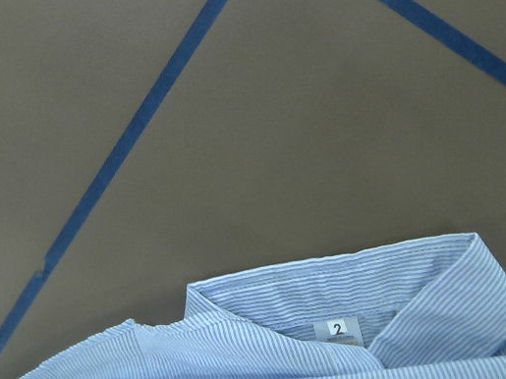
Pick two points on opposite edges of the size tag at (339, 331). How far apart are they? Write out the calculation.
Physical size ~ 2.6 cm
Endpoints: (315, 331), (361, 331)
Size in pixels = 361 - 315 = 46 px
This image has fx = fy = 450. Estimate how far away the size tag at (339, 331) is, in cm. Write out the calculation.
Depth = focal length * physical size / size in pixels = 450 * 2.6 / 46 = 25.4 cm
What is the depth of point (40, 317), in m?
0.301
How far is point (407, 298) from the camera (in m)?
0.255
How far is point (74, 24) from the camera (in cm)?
28.1
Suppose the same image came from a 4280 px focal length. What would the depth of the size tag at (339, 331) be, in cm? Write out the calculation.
Depth = focal length * physical size / size in pixels = 4280 * 2.6 / 46 = 241.9 cm
